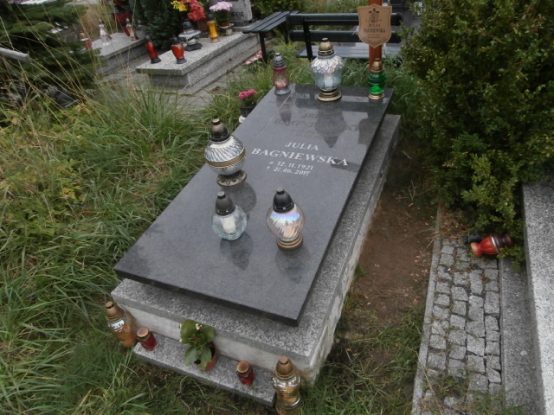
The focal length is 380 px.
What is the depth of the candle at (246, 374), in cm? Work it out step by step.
Endpoints: (242, 360), (248, 385)
True size ≈ 9.5 cm
Size in pixels = √((248 − 242)² + (385 − 360)²) = 26 px
Depth = focal length × true size / size in pixels = 380 × 9.5 / 26 = 138.8 cm
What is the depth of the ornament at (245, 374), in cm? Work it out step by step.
Endpoints: (242, 360), (248, 385)
True size ≈ 9.5 cm
Size in pixels = √((248 − 242)² + (385 − 360)²) = 26 px
Depth = focal length × true size / size in pixels = 380 × 9.5 / 26 = 138.8 cm
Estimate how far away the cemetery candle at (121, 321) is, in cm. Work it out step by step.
Endpoints: (105, 303), (136, 343)
True size ≈ 21.3 cm
Size in pixels = √((136 − 105)² + (343 − 303)²) = 51 px
Depth = focal length × true size / size in pixels = 380 × 21.3 / 51 = 158.7 cm
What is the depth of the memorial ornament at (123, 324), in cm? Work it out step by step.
Endpoints: (105, 303), (136, 343)
True size ≈ 21.3 cm
Size in pixels = √((136 − 105)² + (343 − 303)²) = 51 px
Depth = focal length × true size / size in pixels = 380 × 21.3 / 51 = 158.7 cm
